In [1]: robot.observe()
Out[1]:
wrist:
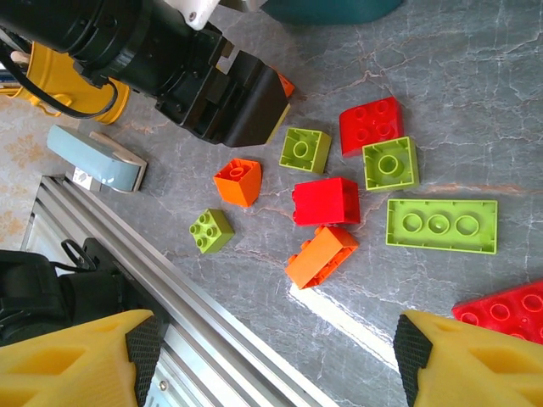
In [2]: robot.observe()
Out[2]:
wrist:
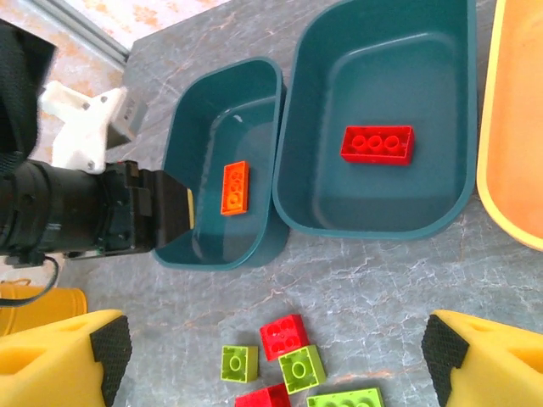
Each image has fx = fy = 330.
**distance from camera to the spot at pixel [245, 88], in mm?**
425 millimeters

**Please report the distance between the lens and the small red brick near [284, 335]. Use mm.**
312 millimeters

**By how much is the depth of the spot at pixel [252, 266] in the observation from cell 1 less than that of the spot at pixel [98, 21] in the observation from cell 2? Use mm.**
367 millimeters

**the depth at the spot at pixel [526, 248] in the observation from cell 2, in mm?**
250 millimeters

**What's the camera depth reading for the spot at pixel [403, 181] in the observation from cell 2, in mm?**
312 millimeters

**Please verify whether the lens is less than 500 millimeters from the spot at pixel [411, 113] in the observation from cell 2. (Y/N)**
Y

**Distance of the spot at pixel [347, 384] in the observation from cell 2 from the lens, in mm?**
287 millimeters

